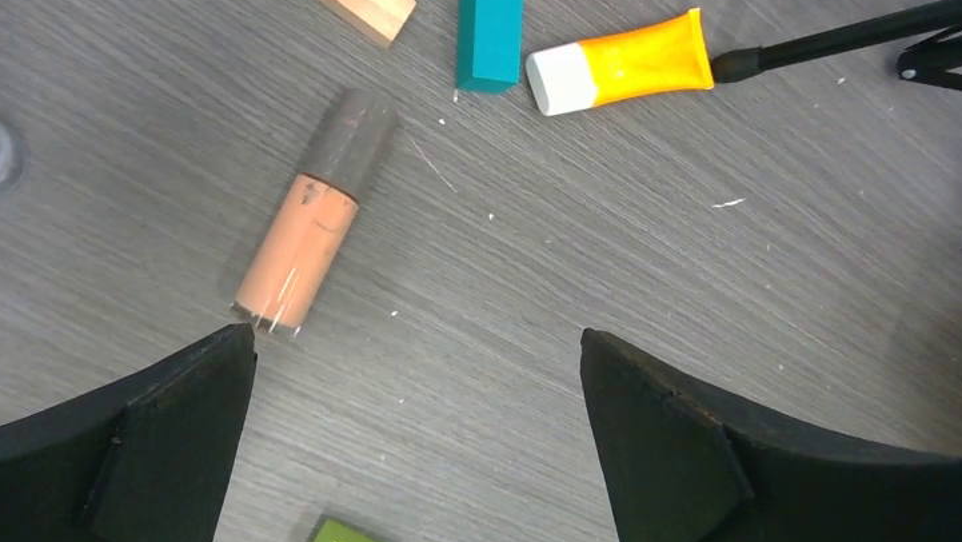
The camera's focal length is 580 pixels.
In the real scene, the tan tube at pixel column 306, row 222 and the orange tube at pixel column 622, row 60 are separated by 7.4 inches, point to point.
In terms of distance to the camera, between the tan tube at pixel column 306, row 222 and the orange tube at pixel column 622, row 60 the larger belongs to the orange tube.
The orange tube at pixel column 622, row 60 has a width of 1.4 inches.
